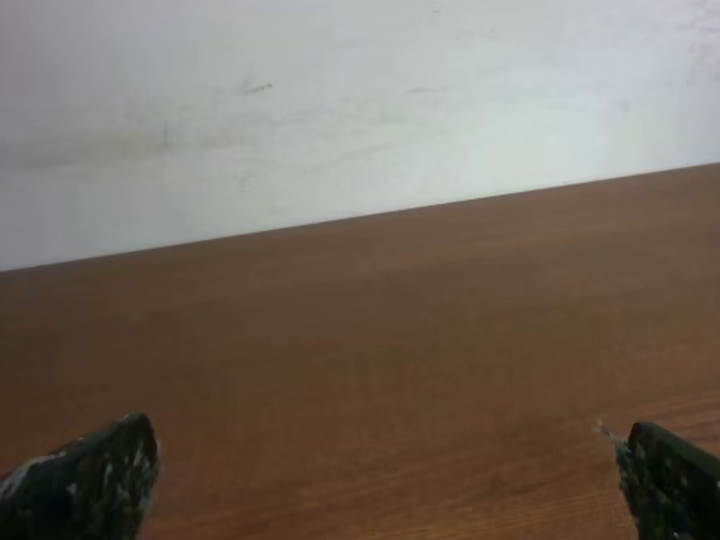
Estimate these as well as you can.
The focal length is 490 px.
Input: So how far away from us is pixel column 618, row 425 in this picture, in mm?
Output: About 292 mm.
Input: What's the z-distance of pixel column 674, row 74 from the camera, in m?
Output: Looks like 0.575 m.
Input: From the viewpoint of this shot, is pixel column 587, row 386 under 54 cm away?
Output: yes
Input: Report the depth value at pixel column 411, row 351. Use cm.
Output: Looks like 38.3 cm.
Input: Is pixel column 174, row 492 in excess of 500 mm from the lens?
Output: no
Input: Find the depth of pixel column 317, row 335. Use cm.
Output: It's about 42.1 cm away.
